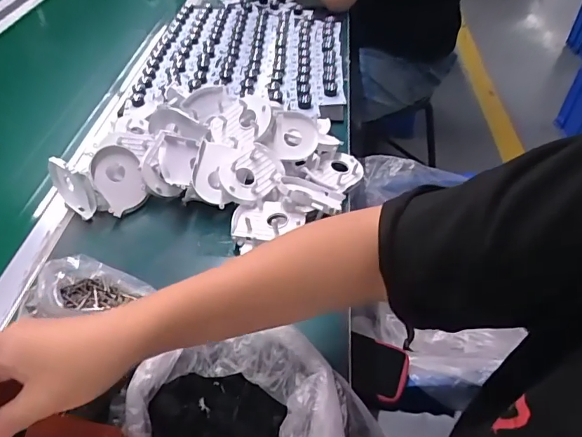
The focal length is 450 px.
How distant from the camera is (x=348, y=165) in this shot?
0.607 meters

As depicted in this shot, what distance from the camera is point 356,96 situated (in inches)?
46.14

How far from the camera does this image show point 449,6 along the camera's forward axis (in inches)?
44.66

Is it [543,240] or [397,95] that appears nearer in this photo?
[543,240]

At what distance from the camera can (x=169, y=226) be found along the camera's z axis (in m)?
0.546

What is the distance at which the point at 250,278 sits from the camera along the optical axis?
318mm

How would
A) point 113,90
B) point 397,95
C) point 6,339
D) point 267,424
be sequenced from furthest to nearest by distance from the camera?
point 397,95 → point 113,90 → point 267,424 → point 6,339

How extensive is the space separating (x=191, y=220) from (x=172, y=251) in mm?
52

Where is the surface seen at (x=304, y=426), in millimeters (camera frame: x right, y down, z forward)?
(9, 149, 315)

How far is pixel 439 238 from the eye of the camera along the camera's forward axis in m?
0.310

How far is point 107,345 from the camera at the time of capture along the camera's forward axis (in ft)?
0.862

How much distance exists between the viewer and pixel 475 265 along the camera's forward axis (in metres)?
0.291

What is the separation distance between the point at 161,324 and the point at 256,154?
0.317 m

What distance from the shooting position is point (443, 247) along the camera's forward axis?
0.307 m

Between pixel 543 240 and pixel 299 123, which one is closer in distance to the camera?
pixel 543 240

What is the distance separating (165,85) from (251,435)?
0.592 meters

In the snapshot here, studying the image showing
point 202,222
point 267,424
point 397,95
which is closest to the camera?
point 267,424

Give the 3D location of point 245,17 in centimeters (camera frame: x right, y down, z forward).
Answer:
(-9.9, -41.2, 96.0)

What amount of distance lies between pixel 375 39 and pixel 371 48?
20 millimetres

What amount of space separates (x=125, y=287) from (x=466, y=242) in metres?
0.287

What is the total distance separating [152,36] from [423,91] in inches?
25.92

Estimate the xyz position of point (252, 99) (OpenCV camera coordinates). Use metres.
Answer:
(-0.052, -0.152, 0.590)

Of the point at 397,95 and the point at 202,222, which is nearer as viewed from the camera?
the point at 202,222
